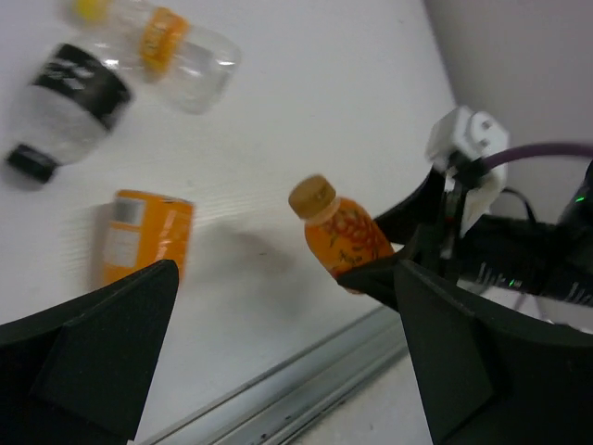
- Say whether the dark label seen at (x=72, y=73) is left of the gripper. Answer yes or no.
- Yes
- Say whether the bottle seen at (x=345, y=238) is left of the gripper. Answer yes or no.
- No
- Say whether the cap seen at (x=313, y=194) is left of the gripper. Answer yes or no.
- No
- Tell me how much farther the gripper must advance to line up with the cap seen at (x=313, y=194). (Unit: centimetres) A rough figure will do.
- 14 cm
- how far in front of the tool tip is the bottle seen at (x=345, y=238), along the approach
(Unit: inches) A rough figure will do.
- 4 in
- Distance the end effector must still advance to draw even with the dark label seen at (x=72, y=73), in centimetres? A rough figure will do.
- 18 cm
